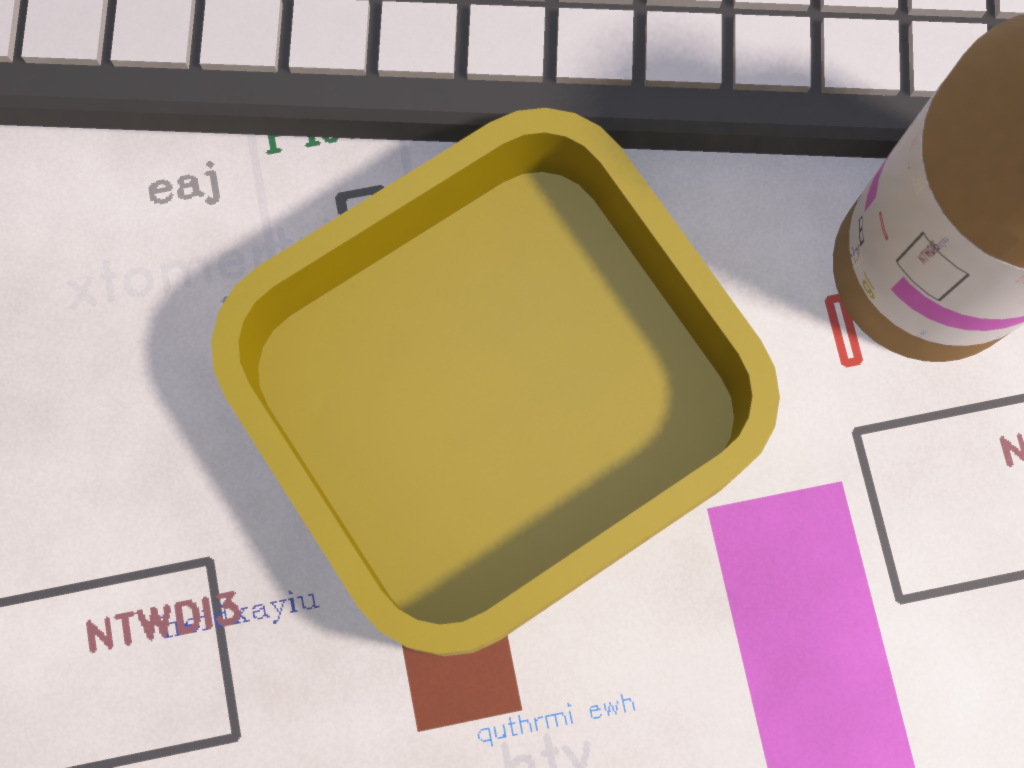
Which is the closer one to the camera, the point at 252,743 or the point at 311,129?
the point at 252,743

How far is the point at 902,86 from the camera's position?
29.0cm

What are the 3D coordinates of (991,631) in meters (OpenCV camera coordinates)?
(0.099, 0.051, 0.279)

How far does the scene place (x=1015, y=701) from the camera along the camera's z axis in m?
0.28

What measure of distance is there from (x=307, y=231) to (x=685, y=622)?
0.384ft

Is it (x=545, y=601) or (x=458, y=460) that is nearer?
(x=545, y=601)

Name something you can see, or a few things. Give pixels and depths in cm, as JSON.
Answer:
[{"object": "tray", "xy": [494, 379], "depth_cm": 28.7}]

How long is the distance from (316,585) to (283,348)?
51 mm

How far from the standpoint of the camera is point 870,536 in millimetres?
283

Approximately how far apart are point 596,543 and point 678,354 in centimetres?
5.2

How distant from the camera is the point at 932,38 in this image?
28.9 cm

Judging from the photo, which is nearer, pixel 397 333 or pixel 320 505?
pixel 320 505

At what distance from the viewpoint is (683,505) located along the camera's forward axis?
259 millimetres

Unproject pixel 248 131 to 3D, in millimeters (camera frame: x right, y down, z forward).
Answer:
(-58, -56, 298)

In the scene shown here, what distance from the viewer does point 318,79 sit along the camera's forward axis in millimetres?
290

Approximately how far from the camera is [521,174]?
0.30 metres

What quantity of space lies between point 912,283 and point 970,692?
86 millimetres

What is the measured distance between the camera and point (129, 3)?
290 millimetres
